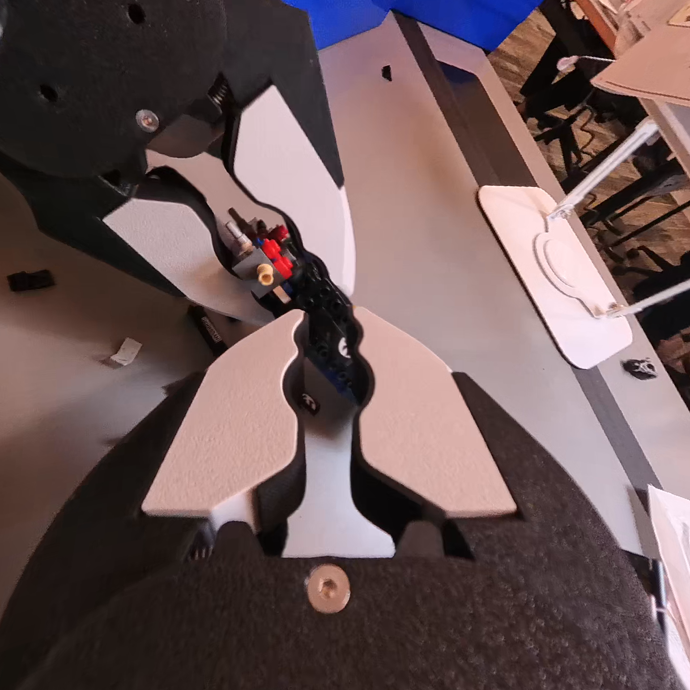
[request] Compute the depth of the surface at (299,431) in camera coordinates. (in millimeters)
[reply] 79
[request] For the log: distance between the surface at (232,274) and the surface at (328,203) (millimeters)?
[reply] 47
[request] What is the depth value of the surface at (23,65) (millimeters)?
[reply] 82
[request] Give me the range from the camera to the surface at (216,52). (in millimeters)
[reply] 92
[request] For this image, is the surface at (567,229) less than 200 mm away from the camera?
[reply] No
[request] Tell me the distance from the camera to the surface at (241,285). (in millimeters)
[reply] 146
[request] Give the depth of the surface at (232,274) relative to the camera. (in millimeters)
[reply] 142
